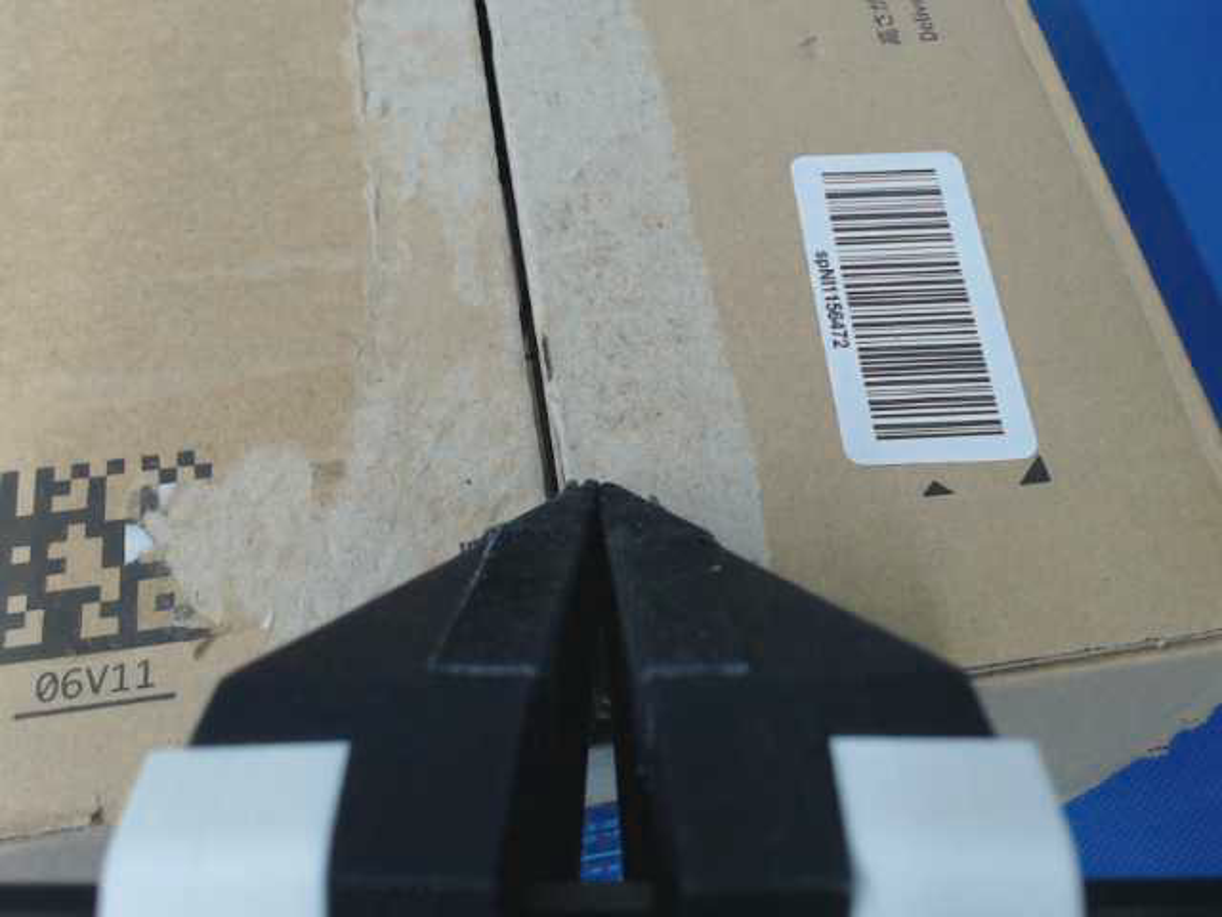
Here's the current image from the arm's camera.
Tell me the width of the white barcode label in the real world.
Approximately 2.7 centimeters.

Find the distance between the white barcode label and the camera.
I'd say 18.0 centimeters.

